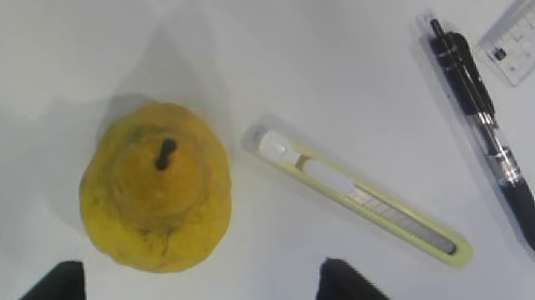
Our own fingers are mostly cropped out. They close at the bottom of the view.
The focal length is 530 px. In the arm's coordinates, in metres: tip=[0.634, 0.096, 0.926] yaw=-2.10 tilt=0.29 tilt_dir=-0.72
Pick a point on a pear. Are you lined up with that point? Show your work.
Pear: pixel (157, 189)
Where the gripper would land: (187, 222)
Gap right in the picture ≈ -0.011 m
Gap up in the picture ≈ 0.015 m
Picture right, in the arm's axes = (cos(yaw), sin(yaw)) = (cos(-2.10), sin(-2.10)) = (-0.505, -0.863)
Picture up, in the arm's axes = (-sin(yaw), cos(yaw)) = (0.863, -0.505)
Move = gap right * picture right + gap up * picture up = -0.011 * (-0.505, -0.863) + 0.015 * (0.863, -0.505) = (0.018, 0.002) m
Target = tip + move = (0.634, 0.096) + (0.018, 0.002) = (0.652, 0.098) m
Length of the move = sqrt(0.018^2 + 0.002^2) = 0.018 m
Lined up (within 0.02 m)? 0.018 < 0.02, so yes
